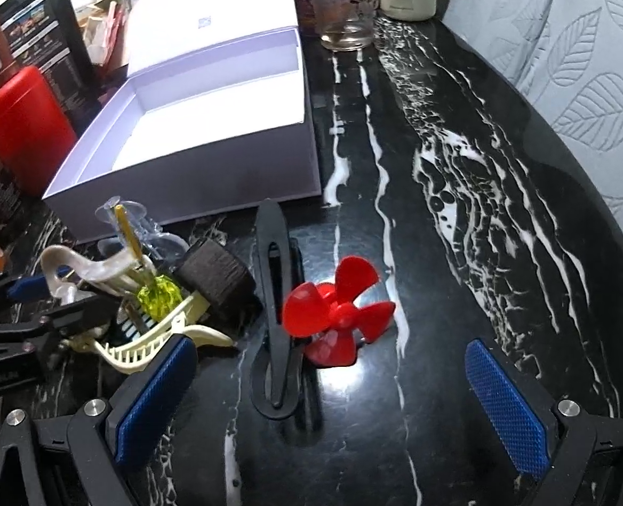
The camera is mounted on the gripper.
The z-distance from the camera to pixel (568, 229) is 170mm.
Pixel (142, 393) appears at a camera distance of 75mm.
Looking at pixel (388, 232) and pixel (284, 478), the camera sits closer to pixel (284, 478).
